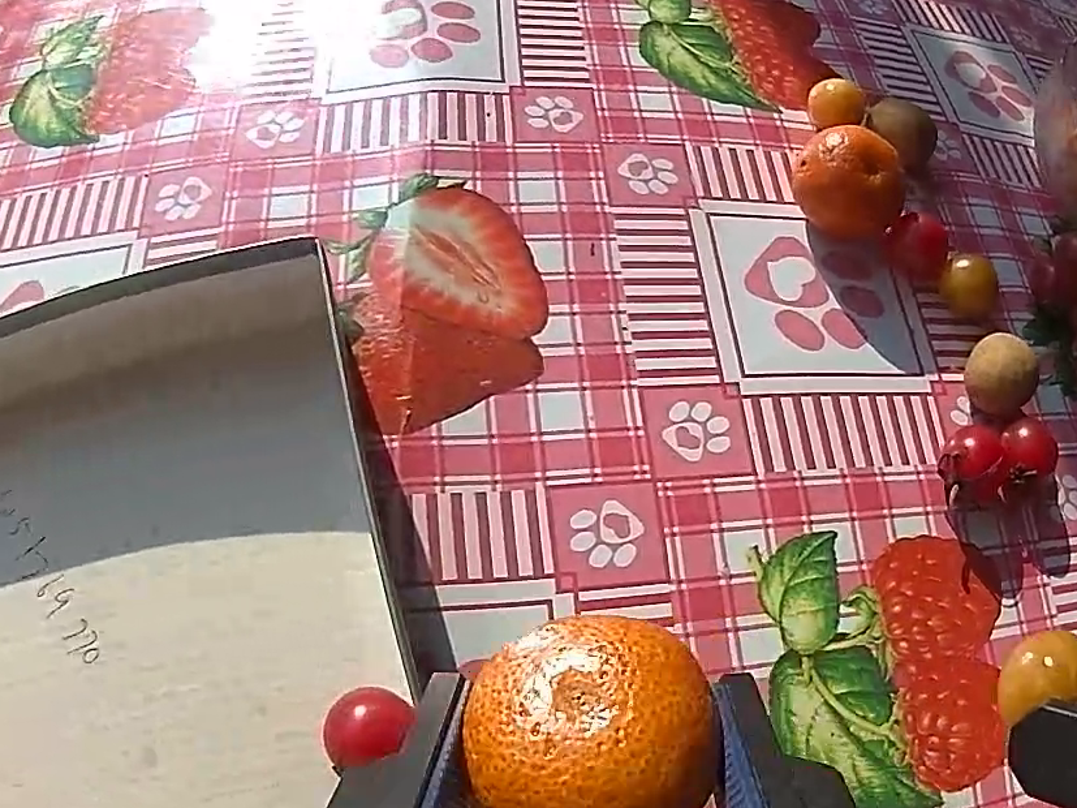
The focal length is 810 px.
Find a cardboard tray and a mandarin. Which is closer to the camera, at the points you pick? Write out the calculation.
Cardboard tray: at (117, 713), depth ≈ 17.2 cm
Mandarin: at (587, 725), depth ≈ 10.5 cm
Compare the depths: 10.5 < 17.2
Closer: mandarin
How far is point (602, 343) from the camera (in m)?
0.23
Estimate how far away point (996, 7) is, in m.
0.33
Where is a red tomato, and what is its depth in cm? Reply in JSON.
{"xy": [371, 718], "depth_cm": 16.8}
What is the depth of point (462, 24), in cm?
26.7
